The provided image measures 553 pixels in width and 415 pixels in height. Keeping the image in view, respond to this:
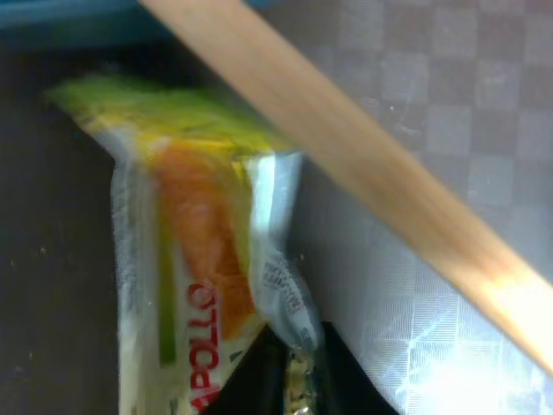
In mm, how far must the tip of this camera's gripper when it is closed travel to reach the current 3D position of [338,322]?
13

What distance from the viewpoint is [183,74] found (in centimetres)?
9.6

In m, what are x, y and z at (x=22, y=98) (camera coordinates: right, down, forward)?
(-0.064, -0.027, 0.097)

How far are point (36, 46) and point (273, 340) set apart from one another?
9.3 centimetres

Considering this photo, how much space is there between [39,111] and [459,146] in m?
0.108

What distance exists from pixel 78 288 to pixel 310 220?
6.2 cm

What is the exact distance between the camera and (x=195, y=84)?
9.6cm

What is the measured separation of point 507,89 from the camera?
3.76 inches

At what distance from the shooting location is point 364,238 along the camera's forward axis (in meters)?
0.097

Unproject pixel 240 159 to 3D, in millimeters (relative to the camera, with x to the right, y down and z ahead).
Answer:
(-9, -11, 90)

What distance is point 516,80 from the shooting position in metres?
0.095

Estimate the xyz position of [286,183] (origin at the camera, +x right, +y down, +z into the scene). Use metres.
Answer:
(0.003, -0.006, 0.095)

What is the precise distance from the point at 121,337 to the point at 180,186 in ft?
0.133

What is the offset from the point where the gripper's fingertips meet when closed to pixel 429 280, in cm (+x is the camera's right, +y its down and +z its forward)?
(3.7, -1.4, 0.2)

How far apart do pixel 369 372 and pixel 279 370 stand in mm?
37

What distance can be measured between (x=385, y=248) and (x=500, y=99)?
0.164 ft

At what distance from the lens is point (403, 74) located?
9.6cm

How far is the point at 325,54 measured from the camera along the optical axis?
9.6cm

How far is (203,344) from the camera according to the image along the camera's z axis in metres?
0.091

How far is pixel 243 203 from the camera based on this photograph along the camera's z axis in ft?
0.298

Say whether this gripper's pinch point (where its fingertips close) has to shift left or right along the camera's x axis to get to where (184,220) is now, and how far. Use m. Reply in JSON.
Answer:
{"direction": "left", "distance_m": 0.026}
